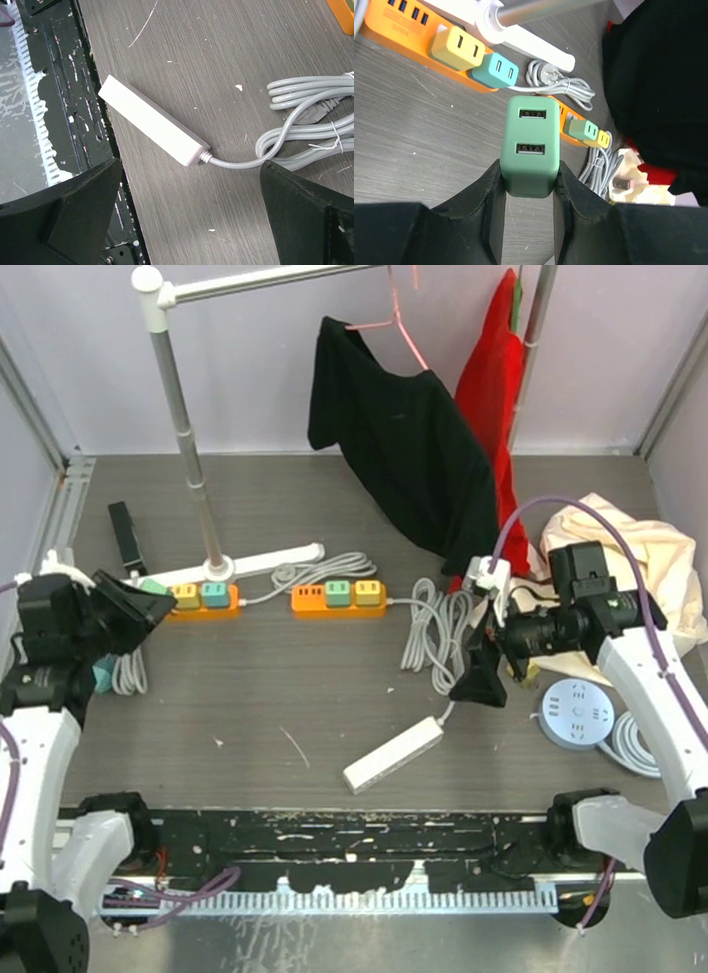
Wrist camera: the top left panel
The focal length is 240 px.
[request] how about the point at (299, 61), is it farther than 360 millimeters from the camera
[1] No
[2] Yes
[reply] 1
[request] Tell me the distance from the camera to the white power strip at (152, 127).
[1] 133 millimeters
[2] 285 millimeters
[reply] 2
[request] Camera distance of the point at (160, 119)?
[1] 404 millimeters
[2] 283 millimeters
[3] 576 millimeters
[4] 198 millimeters
[reply] 2
[request] What's the distance from my viewpoint to the point at (163, 189)?
[1] 494 millimeters
[2] 324 millimeters
[3] 754 millimeters
[reply] 2
[request] Depth reading at the point at (189, 252)?
[1] 613 millimeters
[2] 304 millimeters
[reply] 2
